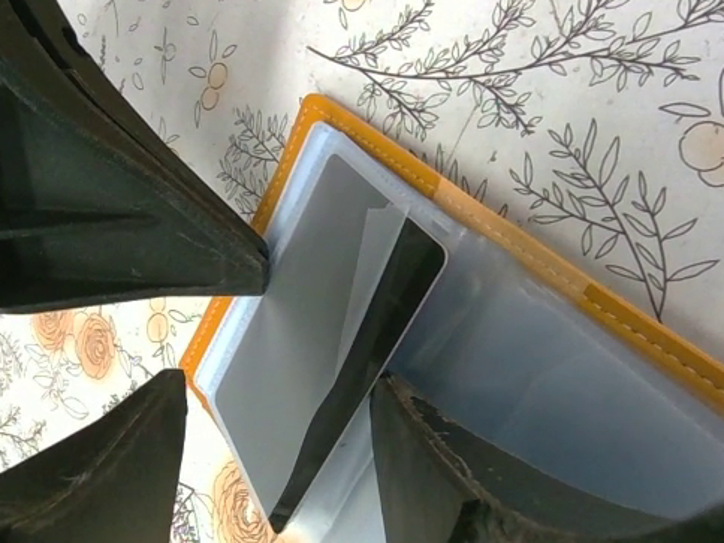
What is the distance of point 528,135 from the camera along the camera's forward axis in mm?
154

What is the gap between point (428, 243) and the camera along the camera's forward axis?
0.464 ft

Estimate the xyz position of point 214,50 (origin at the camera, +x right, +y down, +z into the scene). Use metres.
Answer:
(-0.051, -0.076, 0.222)

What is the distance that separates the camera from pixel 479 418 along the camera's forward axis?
0.138m

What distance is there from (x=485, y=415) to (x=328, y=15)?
12.3cm

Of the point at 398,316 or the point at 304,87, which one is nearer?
the point at 398,316

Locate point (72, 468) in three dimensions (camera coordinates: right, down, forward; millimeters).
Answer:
(-39, 26, 81)

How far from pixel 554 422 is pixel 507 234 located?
0.143 ft

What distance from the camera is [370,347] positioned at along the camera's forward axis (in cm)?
14.8

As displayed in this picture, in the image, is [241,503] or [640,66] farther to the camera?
[241,503]

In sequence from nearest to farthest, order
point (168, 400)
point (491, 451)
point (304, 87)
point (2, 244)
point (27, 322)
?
point (491, 451)
point (168, 400)
point (2, 244)
point (304, 87)
point (27, 322)

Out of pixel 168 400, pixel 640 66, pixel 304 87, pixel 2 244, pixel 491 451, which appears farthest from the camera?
pixel 304 87

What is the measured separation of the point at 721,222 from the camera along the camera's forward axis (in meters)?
0.131

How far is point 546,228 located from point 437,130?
0.038 metres

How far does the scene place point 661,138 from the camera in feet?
0.453

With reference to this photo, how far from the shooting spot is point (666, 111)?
138 mm

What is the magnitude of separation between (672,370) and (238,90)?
15.1 cm

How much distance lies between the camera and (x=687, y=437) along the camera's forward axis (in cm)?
12.6

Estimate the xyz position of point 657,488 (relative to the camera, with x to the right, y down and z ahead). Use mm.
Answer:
(56, 42, 129)

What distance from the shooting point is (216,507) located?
20.4 centimetres

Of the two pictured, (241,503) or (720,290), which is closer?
(720,290)

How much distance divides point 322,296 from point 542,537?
112mm

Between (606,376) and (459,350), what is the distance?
0.029 meters
